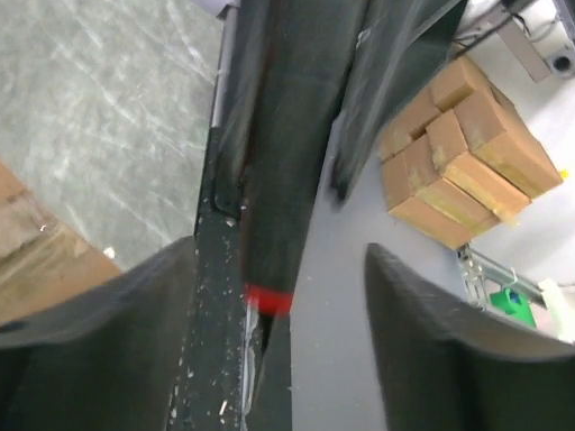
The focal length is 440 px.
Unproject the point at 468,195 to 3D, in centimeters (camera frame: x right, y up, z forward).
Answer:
(27.9, 3.0, 66.7)

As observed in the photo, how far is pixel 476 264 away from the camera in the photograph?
79.4 centimetres

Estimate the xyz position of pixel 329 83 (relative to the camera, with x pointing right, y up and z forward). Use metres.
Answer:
(0.008, 0.026, 0.086)

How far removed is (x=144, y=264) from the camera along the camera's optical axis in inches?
4.69

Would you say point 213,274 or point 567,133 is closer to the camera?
point 213,274

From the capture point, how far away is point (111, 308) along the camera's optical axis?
88mm

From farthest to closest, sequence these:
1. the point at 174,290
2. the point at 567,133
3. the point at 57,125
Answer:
the point at 567,133, the point at 57,125, the point at 174,290

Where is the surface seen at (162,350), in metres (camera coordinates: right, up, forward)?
(-0.031, -0.034, 0.111)

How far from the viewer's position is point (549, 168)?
64.4 centimetres

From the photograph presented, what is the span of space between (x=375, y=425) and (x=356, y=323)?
11.0cm

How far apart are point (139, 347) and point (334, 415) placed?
39.3 cm

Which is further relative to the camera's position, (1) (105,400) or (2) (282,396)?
(2) (282,396)

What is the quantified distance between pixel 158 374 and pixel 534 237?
1565 mm

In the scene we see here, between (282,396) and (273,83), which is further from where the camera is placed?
(282,396)

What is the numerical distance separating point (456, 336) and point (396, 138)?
70.0cm

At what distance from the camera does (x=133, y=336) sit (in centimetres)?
9.2

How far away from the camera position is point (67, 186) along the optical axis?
376 mm

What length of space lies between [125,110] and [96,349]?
0.424m

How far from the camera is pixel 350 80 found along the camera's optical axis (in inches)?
3.41

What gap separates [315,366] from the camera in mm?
455

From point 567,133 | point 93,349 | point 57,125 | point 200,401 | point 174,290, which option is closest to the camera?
point 93,349

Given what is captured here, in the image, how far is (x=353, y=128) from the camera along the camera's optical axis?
91 mm

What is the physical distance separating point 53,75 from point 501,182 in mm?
596
